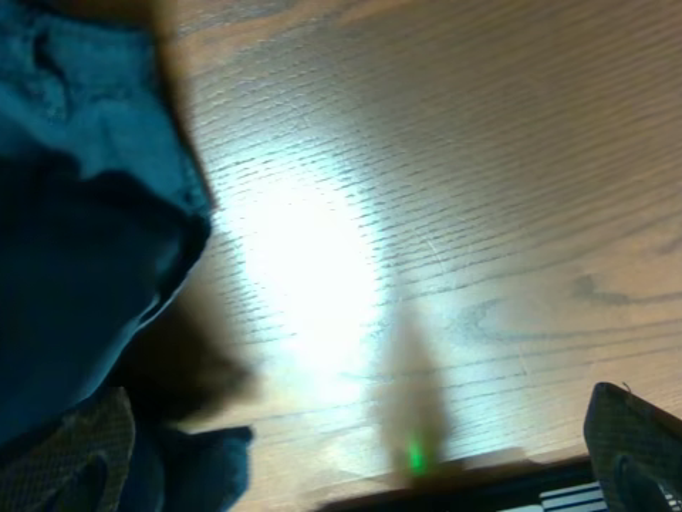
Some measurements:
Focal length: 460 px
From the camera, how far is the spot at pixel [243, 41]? Estimated at 8.2in.
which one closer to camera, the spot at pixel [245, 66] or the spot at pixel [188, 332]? The closer one is the spot at pixel [245, 66].
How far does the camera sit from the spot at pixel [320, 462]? The spot at pixel [320, 462] sits about 15.2in away.
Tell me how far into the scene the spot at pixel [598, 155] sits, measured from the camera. About 9.4in.
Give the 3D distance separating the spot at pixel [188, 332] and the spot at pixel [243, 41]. Approximately 7.2in.
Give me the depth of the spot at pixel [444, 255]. Its depth is about 10.7in.
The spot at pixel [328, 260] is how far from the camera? I'd say 10.8in.
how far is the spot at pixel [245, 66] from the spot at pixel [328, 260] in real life Close to 4.5in.
